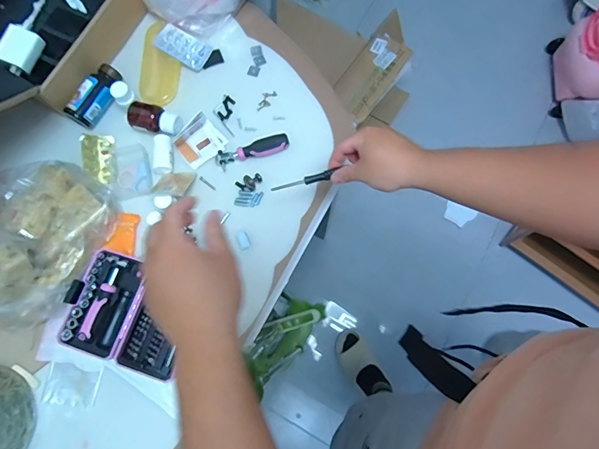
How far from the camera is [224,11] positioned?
0.723 meters

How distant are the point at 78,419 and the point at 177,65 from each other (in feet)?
1.946

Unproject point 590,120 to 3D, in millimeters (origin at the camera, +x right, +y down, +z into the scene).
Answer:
(921, -329, 1276)

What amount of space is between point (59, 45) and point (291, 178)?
45.9 cm

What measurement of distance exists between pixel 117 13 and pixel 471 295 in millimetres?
1289

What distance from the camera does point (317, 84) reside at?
2.308 ft

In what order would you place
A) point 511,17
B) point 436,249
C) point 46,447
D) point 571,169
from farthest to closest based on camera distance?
point 511,17
point 436,249
point 46,447
point 571,169

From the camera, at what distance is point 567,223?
343mm

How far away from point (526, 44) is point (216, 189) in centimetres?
149.3

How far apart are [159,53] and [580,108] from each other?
129.9cm

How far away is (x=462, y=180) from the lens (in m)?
0.400

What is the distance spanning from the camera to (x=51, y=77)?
634 mm

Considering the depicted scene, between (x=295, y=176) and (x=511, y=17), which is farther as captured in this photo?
(x=511, y=17)

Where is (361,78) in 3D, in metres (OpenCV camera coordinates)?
(0.198, -0.466, 1.277)

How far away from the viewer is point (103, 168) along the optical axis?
66.6 centimetres

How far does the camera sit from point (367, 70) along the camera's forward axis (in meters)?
1.279

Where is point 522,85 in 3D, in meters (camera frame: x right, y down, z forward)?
(0.849, -0.530, 1.532)

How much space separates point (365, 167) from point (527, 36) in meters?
1.514

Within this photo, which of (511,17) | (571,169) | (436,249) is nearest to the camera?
(571,169)

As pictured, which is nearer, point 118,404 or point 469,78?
point 118,404

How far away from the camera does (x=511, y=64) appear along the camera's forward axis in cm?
155.9

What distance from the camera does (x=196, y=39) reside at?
718 millimetres
